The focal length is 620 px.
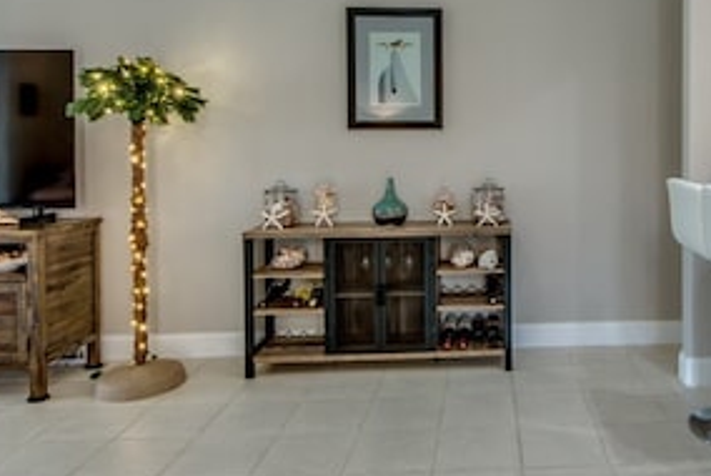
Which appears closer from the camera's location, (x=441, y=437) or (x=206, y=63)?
(x=441, y=437)

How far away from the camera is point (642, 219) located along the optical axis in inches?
130

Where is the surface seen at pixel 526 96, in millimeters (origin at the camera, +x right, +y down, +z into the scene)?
(979, -800, 3334)

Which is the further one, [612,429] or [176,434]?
[176,434]

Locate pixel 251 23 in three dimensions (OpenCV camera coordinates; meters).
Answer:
(-0.54, -1.22, 3.62)

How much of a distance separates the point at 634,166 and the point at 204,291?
8.31ft

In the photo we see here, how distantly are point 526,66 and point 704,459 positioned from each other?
2.13 meters

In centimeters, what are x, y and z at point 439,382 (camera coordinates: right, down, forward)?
(47, 71, 328)

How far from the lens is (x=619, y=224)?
333cm

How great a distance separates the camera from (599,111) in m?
3.25

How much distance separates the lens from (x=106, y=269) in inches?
158

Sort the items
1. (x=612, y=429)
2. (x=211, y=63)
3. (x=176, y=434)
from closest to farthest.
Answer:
(x=612, y=429) < (x=176, y=434) < (x=211, y=63)

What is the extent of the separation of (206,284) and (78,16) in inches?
64.4

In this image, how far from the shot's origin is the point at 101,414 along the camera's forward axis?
340 cm

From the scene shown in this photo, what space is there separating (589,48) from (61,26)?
9.59 ft

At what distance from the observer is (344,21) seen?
3.50m

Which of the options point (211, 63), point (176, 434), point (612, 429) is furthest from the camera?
point (211, 63)

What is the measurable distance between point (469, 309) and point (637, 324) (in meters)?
1.01

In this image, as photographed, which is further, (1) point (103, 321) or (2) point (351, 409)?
(1) point (103, 321)

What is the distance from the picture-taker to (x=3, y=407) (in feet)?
11.7

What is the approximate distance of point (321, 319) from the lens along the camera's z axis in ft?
12.3

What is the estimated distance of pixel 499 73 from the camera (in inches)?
132

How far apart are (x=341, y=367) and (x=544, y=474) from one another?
148 cm
